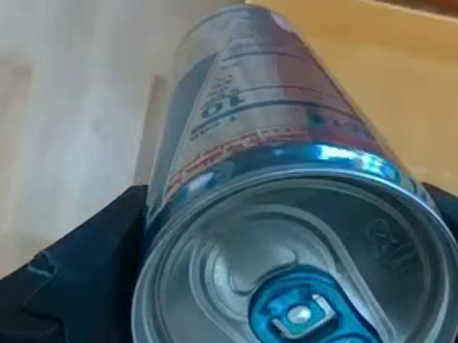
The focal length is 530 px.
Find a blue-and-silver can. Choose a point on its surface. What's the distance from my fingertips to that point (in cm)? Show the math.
Where the fingertips would meet: at (293, 215), depth ≈ 10.9 cm
Blue-and-silver can: at (286, 262), depth ≈ 7.8 cm
Ahead = object depth - fingertip depth = 7.8 - 10.9 = -3.1 cm
Right of the fingertips ≈ -0.4 cm
Down from the fingertips ≈ 0.2 cm
Distance = √(ahead² + right² + down²) = √((-3.1)² + (-0.4)² + 0.2²) = 3.1 cm
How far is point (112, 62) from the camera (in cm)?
40.0
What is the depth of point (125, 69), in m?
0.401
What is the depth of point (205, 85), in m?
0.106
